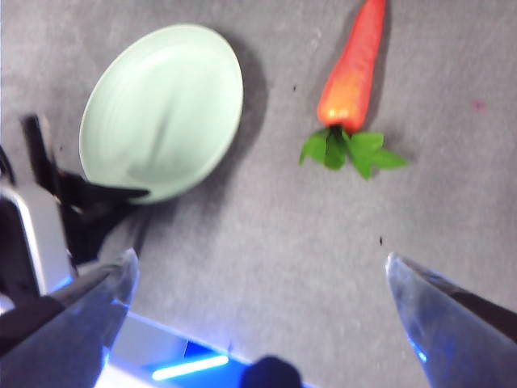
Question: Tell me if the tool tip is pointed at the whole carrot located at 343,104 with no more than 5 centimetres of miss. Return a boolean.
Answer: False

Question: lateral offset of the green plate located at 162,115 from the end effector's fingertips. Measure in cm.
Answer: Left: 11.4 centimetres

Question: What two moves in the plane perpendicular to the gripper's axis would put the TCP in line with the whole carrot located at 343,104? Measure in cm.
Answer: Right: 6.5 centimetres / up: 3.2 centimetres

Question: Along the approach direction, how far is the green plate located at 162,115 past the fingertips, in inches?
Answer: Around 11.7 inches

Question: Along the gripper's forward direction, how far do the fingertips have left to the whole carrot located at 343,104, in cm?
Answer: Around 18.9 centimetres

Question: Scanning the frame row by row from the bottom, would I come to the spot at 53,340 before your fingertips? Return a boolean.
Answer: True

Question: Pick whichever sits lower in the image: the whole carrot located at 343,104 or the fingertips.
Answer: The fingertips

